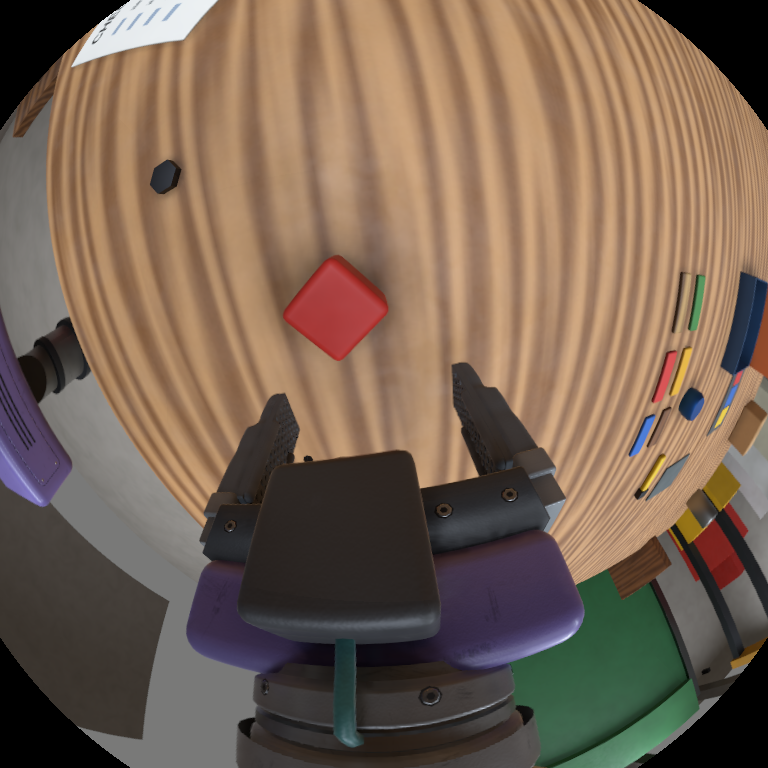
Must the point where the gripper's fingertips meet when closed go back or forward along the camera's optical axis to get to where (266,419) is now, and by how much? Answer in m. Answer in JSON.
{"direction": "back", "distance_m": 0.028}

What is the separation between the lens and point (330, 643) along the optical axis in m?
0.035

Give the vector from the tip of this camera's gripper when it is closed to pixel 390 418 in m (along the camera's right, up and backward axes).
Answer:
(0.014, -0.026, -0.117)

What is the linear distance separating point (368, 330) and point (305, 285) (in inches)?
2.03

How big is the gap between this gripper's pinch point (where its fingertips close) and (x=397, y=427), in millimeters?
131

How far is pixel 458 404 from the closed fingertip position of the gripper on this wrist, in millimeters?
49

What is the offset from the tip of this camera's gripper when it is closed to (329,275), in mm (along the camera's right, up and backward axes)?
(-26, 76, -4)

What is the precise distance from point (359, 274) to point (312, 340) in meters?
0.057

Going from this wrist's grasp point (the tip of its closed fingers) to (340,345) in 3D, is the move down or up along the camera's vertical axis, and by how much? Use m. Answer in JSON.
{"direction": "up", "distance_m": 0.035}

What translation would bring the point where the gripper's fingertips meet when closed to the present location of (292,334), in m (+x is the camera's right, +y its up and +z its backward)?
(-0.071, 0.051, -0.068)

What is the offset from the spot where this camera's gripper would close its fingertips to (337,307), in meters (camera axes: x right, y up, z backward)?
(-0.022, 0.058, -0.015)

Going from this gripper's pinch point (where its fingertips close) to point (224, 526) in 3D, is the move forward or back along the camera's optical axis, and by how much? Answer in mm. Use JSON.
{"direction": "back", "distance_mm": 93}

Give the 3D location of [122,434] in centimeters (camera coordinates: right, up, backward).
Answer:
(-174.4, -33.7, -124.3)

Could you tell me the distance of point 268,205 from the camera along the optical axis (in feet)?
0.558

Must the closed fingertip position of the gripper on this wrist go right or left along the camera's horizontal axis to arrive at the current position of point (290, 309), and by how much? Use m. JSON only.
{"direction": "left", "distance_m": 0.054}

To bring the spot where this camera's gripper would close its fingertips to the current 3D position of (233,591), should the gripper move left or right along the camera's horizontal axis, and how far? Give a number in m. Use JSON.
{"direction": "left", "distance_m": 0.029}

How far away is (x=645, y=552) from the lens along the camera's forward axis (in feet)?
2.762

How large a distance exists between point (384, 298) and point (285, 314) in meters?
0.069

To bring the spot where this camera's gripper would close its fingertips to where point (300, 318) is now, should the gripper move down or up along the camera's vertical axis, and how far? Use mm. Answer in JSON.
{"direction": "up", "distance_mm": 52}

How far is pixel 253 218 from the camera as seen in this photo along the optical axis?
0.174 metres
